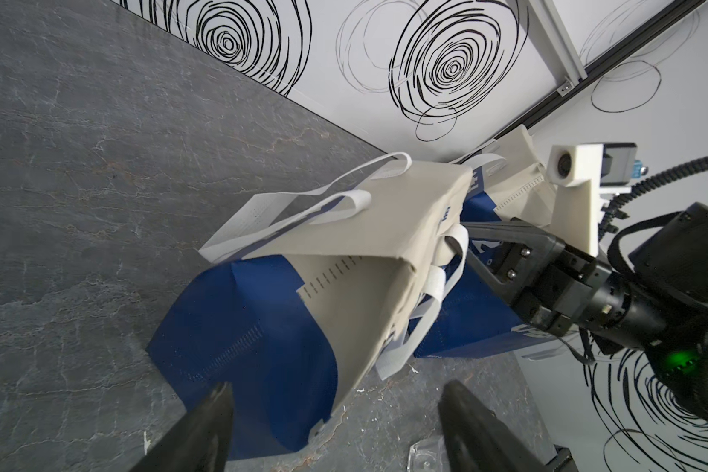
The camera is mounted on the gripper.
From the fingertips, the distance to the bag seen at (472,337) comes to 38 centimetres.
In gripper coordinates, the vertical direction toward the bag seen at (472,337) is down.
